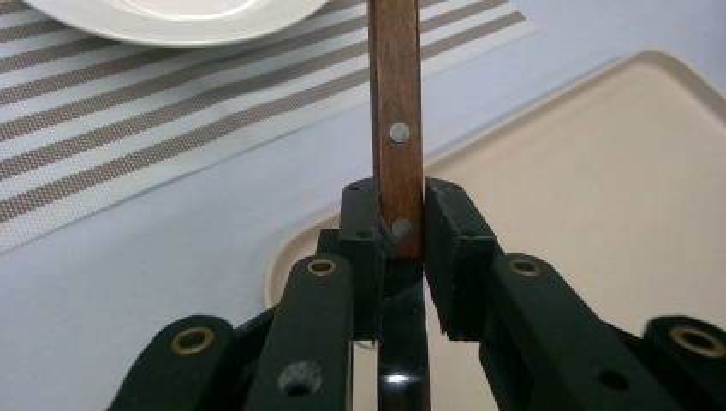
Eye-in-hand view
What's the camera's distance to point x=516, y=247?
0.212 metres
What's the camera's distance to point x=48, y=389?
0.149 metres
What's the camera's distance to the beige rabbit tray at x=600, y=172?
0.249 metres
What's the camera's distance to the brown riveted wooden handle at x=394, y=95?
0.104 metres
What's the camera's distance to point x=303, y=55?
0.250 metres
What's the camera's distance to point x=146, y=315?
0.166 metres
